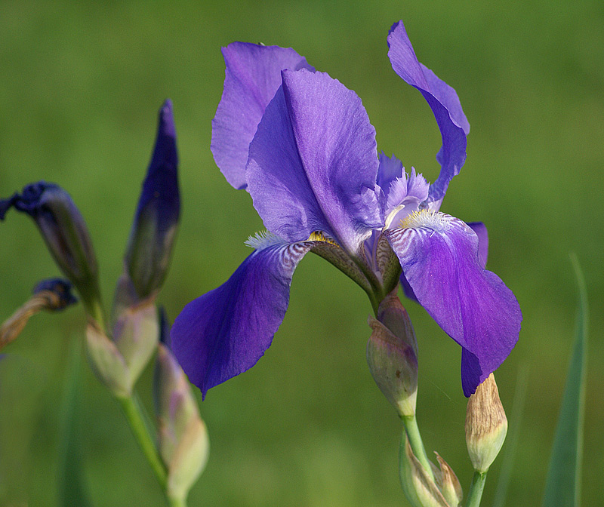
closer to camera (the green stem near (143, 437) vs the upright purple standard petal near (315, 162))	The upright purple standard petal
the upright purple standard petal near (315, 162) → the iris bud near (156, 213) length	93 millimetres
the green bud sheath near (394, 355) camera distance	310 millimetres
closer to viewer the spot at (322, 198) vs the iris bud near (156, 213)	The spot at (322, 198)
